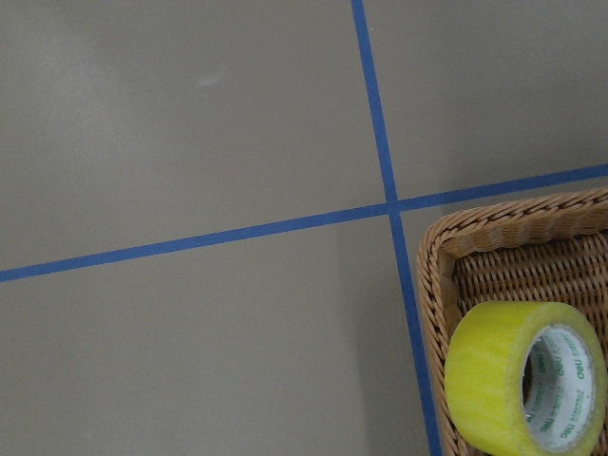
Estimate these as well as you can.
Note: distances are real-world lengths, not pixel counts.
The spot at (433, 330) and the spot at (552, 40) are 28 centimetres apart.
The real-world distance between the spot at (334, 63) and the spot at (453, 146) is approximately 13 centimetres.
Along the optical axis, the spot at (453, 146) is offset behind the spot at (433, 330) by 6 centimetres.
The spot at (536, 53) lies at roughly 38 centimetres from the camera.
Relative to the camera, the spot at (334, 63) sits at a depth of 40 centimetres.
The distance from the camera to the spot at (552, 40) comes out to 38 centimetres.
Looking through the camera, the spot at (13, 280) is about 42 centimetres away.
